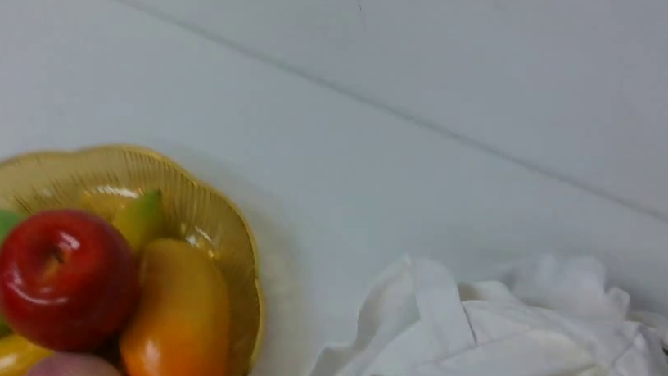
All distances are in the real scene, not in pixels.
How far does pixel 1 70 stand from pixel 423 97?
1.208ft

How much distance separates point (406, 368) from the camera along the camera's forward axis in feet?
1.407

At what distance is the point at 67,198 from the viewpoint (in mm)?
550

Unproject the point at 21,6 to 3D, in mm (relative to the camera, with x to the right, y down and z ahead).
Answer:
(-290, -167, 712)

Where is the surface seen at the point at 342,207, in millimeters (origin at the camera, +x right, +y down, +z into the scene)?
(7, 16, 596)

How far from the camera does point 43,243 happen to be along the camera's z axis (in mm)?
424

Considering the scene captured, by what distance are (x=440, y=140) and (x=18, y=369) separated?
37.5 cm

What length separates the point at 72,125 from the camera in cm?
63.2

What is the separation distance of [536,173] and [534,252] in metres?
0.079

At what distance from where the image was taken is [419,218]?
59.3cm

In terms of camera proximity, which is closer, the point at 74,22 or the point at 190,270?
the point at 190,270

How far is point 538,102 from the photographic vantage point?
0.556 metres

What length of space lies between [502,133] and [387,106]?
104 millimetres

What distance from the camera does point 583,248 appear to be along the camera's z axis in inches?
22.94

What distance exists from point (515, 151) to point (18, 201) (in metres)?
0.383

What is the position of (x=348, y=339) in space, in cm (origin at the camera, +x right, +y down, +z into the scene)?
(1.0, 10.8, 52.0)

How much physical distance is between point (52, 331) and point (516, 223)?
35.7 centimetres

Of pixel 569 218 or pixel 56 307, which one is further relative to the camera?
pixel 569 218

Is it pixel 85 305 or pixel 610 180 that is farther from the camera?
pixel 610 180

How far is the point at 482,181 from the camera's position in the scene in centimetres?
61.9

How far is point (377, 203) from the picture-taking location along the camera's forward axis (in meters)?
0.600
